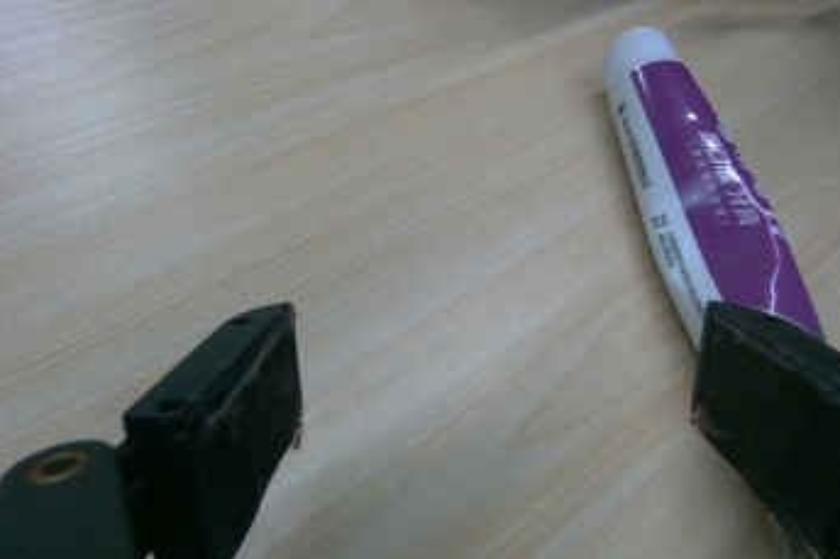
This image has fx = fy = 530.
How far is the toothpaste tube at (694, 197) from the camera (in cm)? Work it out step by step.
Real span ≈ 3.4 cm
Endpoints: (646, 218), (751, 173)
Span in the image = √((751 - 646)² + (218 - 173)²) = 114 px
Distance from the camera = focal length × real span / span in the image = 530 × 3.4 / 114 = 15.8 cm
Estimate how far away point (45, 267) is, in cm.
14.1
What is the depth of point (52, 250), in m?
0.144
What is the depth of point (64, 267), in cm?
14.2
